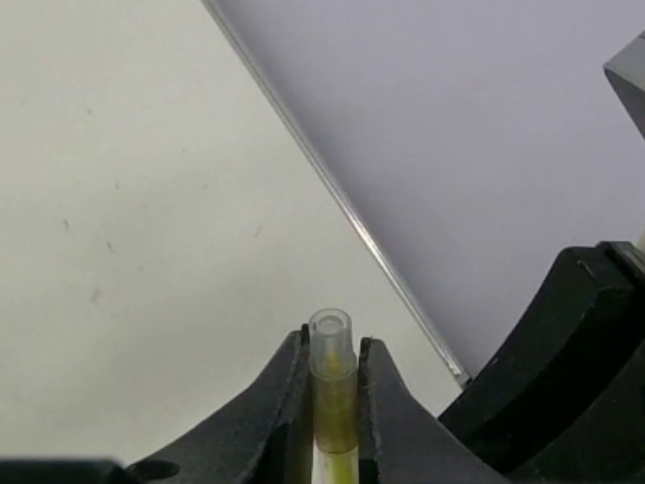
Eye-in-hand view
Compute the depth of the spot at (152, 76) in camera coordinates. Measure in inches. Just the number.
26.3

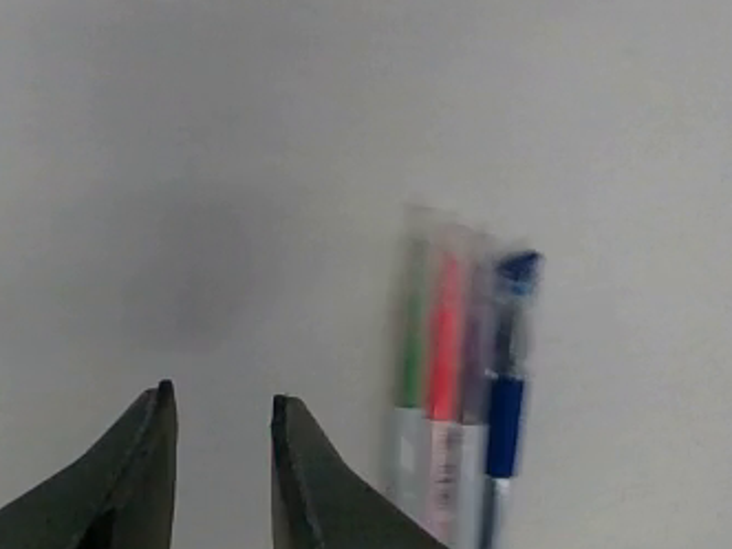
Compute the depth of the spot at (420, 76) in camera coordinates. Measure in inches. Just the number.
8.6

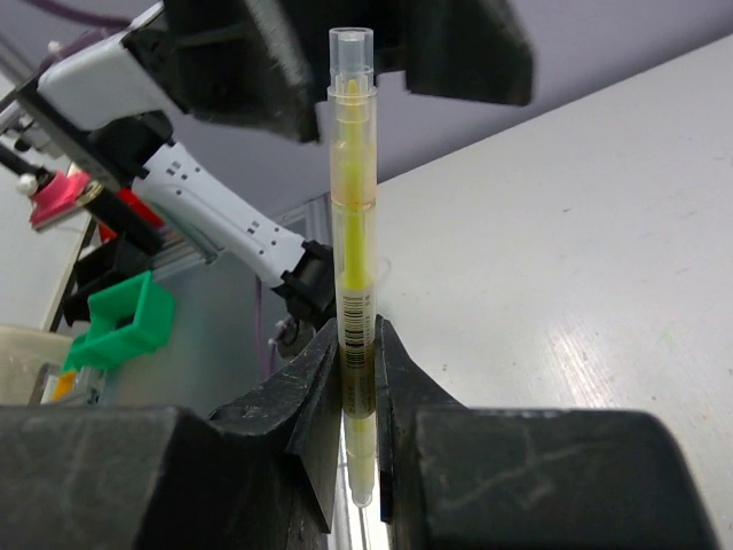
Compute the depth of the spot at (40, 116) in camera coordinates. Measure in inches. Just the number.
15.6

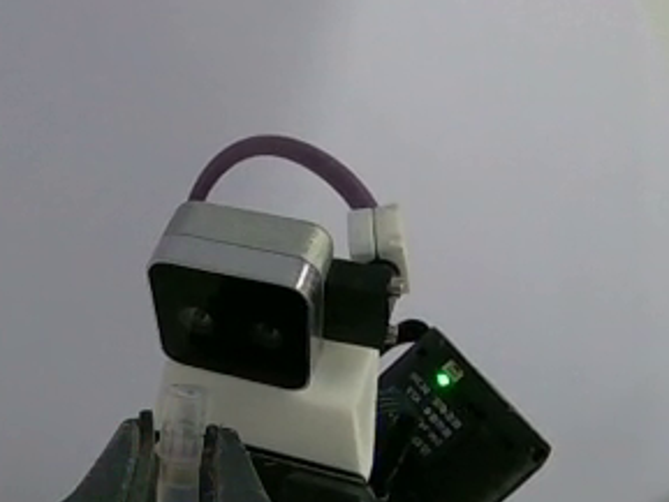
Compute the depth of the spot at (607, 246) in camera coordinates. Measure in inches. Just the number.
34.6

